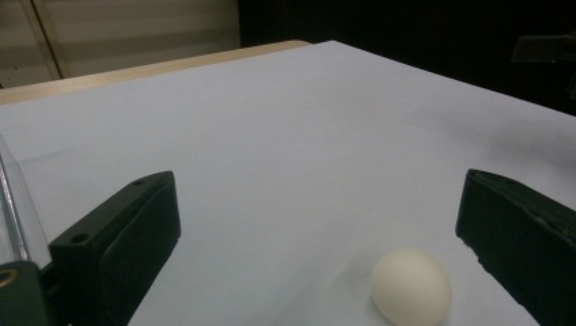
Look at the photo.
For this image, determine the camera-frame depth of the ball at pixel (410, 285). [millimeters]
159 mm from the camera.
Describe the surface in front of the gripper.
It is a flat, plain white or pale grey tabletop.
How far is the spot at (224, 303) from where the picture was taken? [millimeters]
I'd estimate 163 mm.
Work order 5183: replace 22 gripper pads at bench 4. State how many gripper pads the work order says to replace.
22 gripper pads
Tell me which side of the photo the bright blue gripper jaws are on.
The gripper jaws are not bright blue but dark green or black, and there is one on each side.
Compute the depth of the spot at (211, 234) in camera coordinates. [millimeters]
200 mm or so.
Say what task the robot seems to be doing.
Probably picking up a small round object
